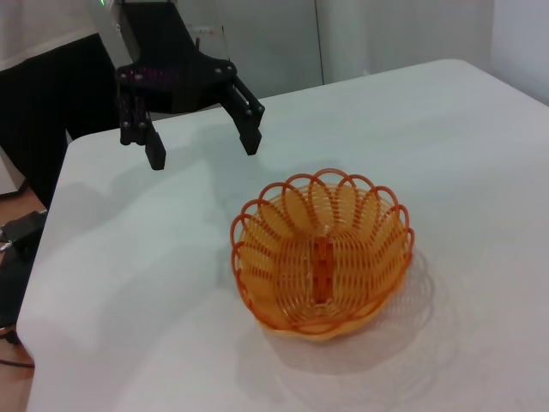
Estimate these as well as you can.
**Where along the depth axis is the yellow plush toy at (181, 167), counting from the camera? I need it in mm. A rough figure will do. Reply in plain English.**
I can't answer that: there isn't a yellow plush toy in the photo.

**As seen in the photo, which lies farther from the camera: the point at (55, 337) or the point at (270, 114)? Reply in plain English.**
It would be the point at (270, 114).

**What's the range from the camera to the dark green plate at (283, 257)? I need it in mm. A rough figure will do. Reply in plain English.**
This photo doesn't show any dark green plate.

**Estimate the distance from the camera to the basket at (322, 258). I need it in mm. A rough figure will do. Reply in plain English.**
Somewhere near 443 mm.

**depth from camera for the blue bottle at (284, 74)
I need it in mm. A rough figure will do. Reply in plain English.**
The camera can't see the blue bottle from here.

